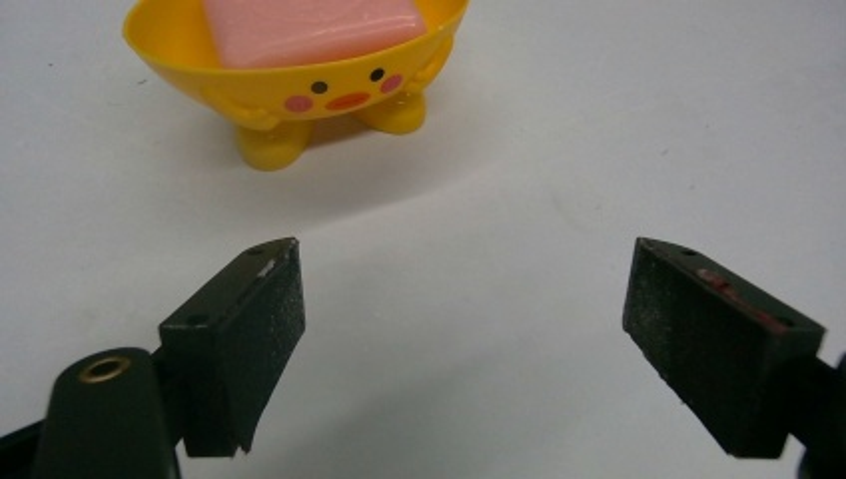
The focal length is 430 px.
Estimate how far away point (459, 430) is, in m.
0.143
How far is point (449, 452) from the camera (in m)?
0.139
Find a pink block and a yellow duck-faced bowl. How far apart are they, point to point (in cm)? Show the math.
Pink block: at (308, 24), depth ≈ 15.4 cm
Yellow duck-faced bowl: at (300, 84), depth ≈ 14.4 cm
Offset across the image ≈ 2.5 cm
Depth offset = 15.4 − 14.4 = 1.0 cm
Distance = √(offset across the image² + depth offset²) = √(2.5² + 1.0²) = 2.7 cm
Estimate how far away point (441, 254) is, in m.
0.175
